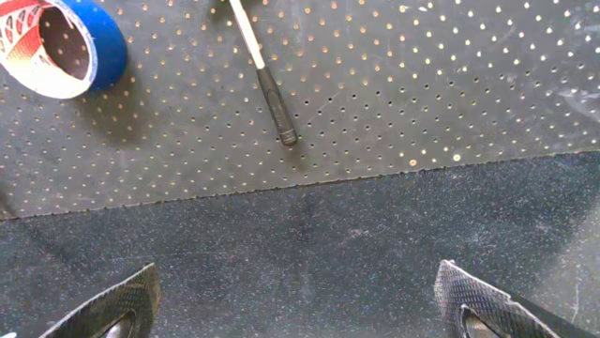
Q: in the gripper frame, how should the end effector translate to align with the pegboard at (427, 84)?
5.2 inches right, 0.0 inches up.
would 20 inches of forward travel leave the gripper short of the pegboard at (427, 84)
(Y/N)
N.
